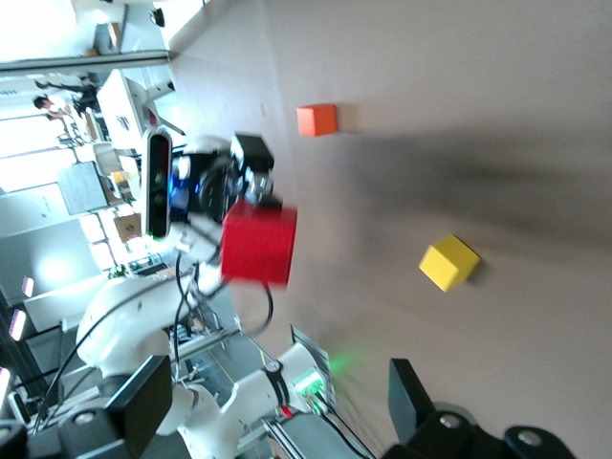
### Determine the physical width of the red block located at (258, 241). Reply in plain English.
Looks like 66 mm.

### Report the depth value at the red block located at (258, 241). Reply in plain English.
Looks like 340 mm.

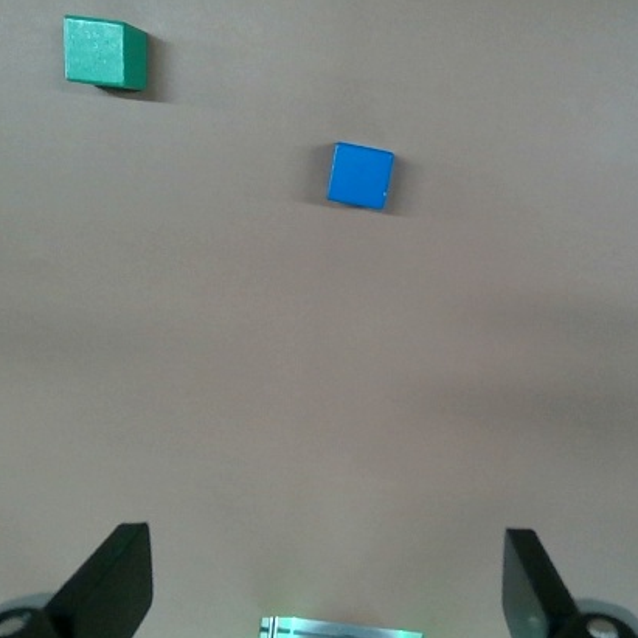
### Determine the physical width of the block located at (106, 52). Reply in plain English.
Looks like 64 mm.

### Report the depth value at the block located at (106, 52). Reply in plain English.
Looks like 483 mm.

